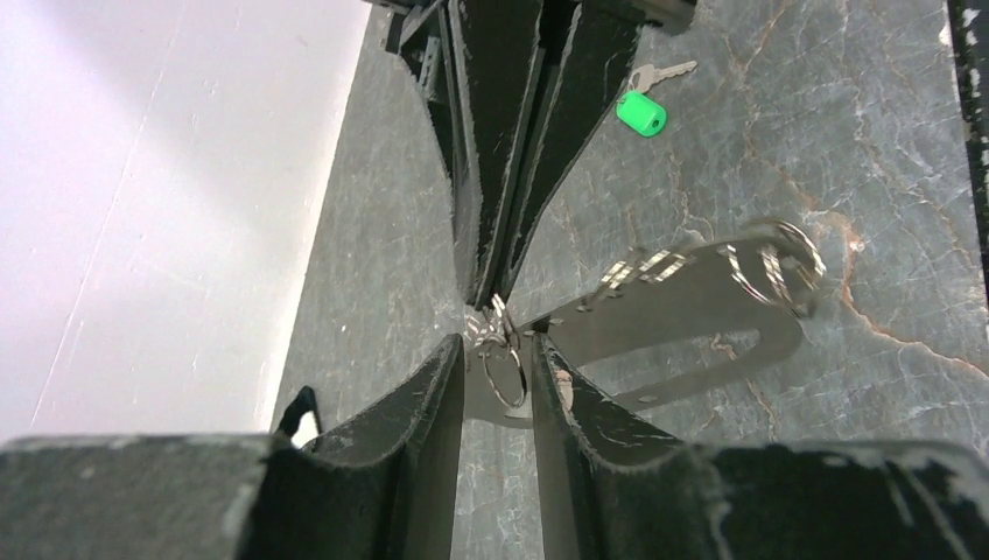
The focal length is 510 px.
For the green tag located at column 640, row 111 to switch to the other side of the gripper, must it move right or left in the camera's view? left
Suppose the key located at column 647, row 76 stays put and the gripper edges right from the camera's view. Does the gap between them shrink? yes
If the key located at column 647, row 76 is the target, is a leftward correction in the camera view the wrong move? yes
